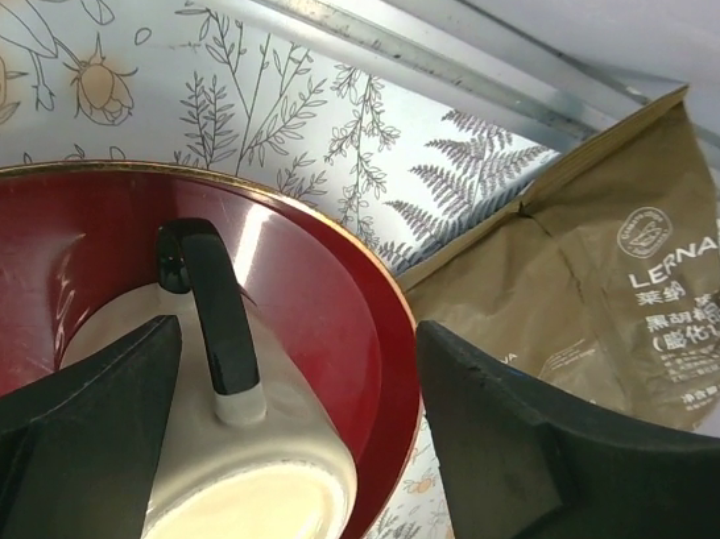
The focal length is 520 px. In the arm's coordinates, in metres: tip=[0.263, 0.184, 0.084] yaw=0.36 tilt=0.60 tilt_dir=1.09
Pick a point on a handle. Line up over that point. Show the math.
Handle: pixel (195, 262)
Spot straight below the gripper: (221, 243)
Error right in the picture ~ -0.024 m
Error up in the picture ~ 0.022 m (measured in the arm's xy plane; from this camera angle, the point appears below the landing spot)
Picture right, in the arm's axes = (cos(yaw), sin(yaw)) = (cos(0.36), sin(0.36)) = (0.936, 0.352)
Picture up, in the arm's axes = (-sin(yaw), cos(yaw)) = (-0.352, 0.936)
Move = error right * picture right + error up * picture up = -0.024 * (0.936, 0.352) + 0.022 * (-0.352, 0.936) = (-0.030, 0.012) m
Goal = tip + move = (0.263, 0.184) + (-0.030, 0.012) = (0.233, 0.196) m
Distance to move = sqrt((-0.030)**2 + 0.012**2) = 0.032 m
Lined up before the move (within 0.02 m)? 0.032 >= 0.02, so no
